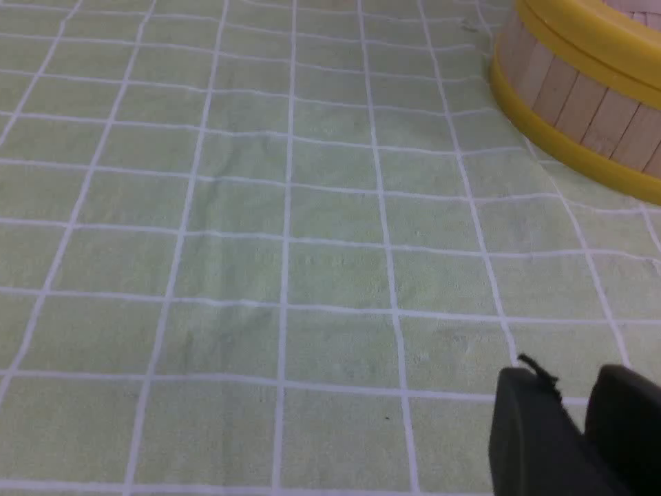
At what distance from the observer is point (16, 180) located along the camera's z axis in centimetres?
28.9

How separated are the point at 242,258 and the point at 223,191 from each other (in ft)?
0.15

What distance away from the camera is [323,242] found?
0.29 m

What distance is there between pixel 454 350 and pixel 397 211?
84mm

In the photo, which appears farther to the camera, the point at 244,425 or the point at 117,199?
the point at 117,199

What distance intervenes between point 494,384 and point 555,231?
0.350 feet

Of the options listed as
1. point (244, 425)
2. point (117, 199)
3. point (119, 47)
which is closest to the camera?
point (244, 425)

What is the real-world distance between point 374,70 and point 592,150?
0.14 metres

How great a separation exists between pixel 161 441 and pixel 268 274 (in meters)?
0.09

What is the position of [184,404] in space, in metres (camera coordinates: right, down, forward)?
(-0.052, 0.056, 0.221)

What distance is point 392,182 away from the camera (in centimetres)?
32.6

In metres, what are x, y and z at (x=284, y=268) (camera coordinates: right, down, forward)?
(-0.020, 0.009, 0.274)

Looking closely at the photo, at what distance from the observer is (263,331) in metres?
0.25

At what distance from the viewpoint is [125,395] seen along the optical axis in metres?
0.22

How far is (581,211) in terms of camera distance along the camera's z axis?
0.33m

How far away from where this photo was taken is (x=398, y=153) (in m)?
0.34

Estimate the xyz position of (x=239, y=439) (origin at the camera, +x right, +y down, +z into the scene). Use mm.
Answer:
(-31, 66, 214)

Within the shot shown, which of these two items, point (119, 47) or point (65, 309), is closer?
point (65, 309)

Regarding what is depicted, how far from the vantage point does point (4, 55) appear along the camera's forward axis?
0.36 meters

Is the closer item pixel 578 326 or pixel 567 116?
pixel 578 326

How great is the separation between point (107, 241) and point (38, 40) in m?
0.18

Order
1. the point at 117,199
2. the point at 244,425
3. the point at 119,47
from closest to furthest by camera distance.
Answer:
1. the point at 244,425
2. the point at 117,199
3. the point at 119,47

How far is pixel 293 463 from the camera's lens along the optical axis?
211mm
